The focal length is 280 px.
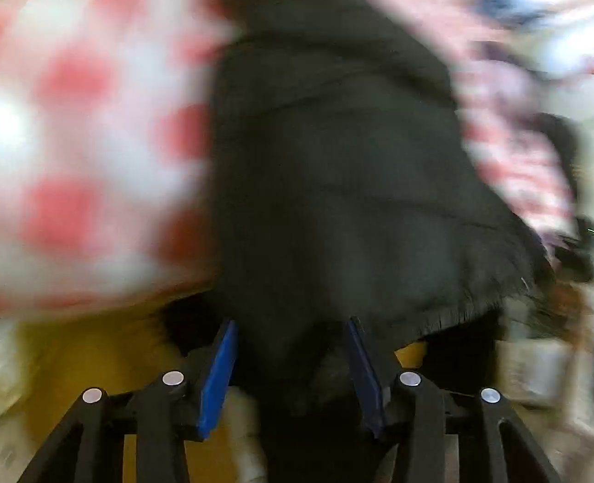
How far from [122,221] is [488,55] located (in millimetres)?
1124

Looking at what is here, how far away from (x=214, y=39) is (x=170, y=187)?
178 mm

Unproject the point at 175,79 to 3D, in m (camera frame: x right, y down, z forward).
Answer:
(-0.106, -0.146, 0.205)

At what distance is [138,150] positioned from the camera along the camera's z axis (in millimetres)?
171

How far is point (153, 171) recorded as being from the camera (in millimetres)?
178

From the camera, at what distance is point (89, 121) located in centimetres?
13.5

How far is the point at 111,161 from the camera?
5.95 inches

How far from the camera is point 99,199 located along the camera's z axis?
14.6 cm

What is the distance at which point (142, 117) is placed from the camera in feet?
0.579

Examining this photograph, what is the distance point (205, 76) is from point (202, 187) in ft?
0.376

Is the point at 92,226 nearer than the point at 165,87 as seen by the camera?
Yes

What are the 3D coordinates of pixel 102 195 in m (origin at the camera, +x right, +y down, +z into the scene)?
(-0.123, -0.031, 0.147)

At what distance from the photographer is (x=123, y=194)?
16.0 cm

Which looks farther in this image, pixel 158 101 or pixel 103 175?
pixel 158 101

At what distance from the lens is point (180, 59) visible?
0.689 ft

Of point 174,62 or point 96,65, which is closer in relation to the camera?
point 96,65

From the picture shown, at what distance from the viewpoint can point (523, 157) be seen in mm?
691

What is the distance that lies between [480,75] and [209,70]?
86.6cm

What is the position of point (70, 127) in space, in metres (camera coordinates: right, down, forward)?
(-0.139, -0.073, 0.122)

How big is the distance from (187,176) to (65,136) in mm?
97

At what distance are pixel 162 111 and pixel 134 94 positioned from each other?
1.13 inches
